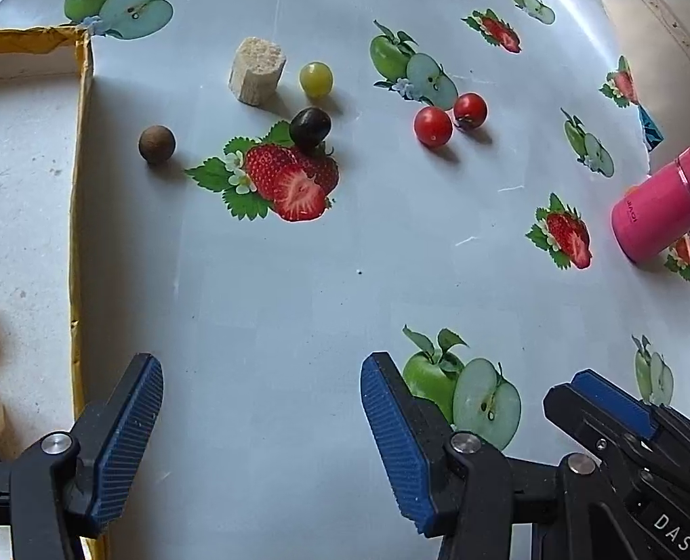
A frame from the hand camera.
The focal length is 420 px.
Camera-to-spot at (423,184) range in centimeters? Digits only.
Answer: 28.9
Compute the depth of the spot at (18,230) in camera coordinates. In centimeters, please. Digits only.
Answer: 16.5
Quick one: depth of the spot at (428,489) in centimeters? Digits only.
Answer: 7.4
Between the spot at (205,332) and the spot at (468,158), how much farther out is the latter in centimeters? Digits only.
Answer: 12.5
